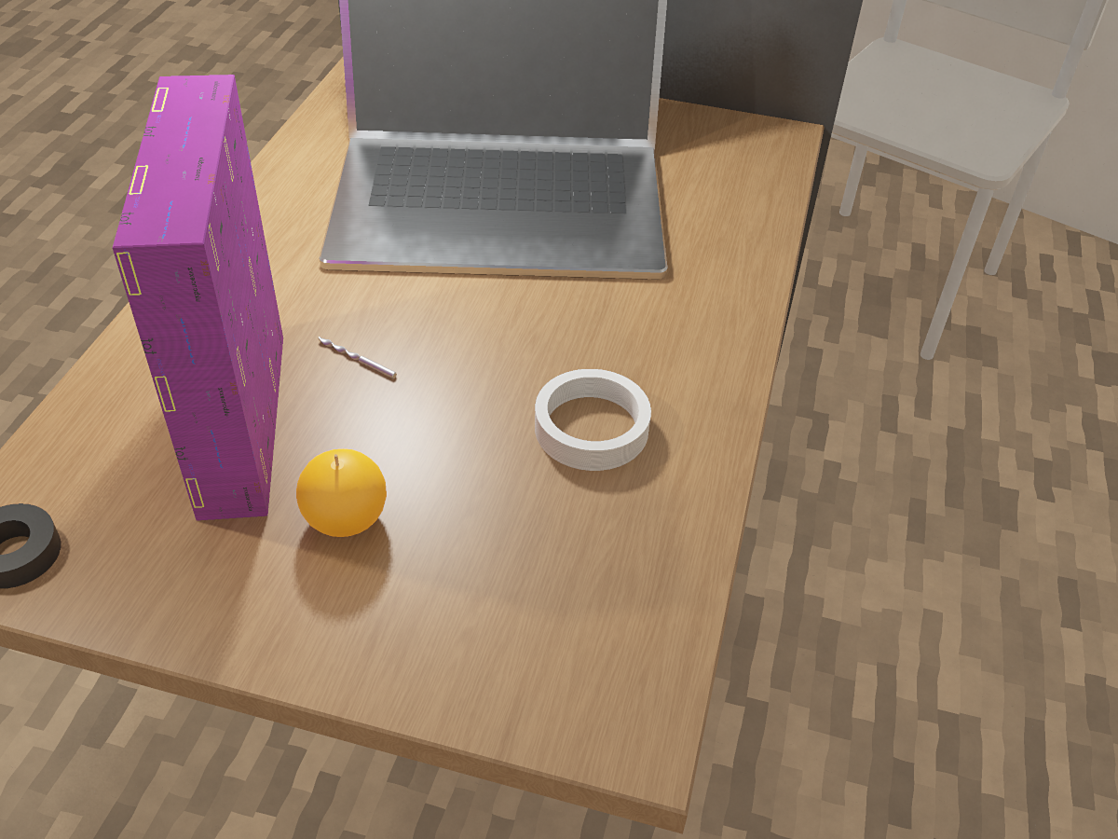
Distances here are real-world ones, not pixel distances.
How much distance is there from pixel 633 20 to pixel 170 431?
66.4cm

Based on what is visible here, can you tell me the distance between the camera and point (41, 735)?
1717 mm

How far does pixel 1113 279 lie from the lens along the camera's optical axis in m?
2.635

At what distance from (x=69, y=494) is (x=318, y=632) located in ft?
0.802

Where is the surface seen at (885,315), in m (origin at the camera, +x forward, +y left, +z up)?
(2.510, -0.738, 0.235)

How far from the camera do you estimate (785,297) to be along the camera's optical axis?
1.069 m

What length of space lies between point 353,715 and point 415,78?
2.353 ft

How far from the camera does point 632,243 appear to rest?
110.2 cm

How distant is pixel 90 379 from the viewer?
3.139ft

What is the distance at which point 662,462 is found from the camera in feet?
2.990

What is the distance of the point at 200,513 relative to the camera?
0.845 metres

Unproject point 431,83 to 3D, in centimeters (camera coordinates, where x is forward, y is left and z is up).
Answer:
(119.0, 13.6, 36.0)

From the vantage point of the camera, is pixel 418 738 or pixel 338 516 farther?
pixel 338 516

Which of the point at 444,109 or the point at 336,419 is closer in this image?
the point at 336,419

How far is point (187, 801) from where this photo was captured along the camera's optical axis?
1651mm

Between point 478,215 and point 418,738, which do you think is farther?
point 478,215

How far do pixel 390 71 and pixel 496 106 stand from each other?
117 mm
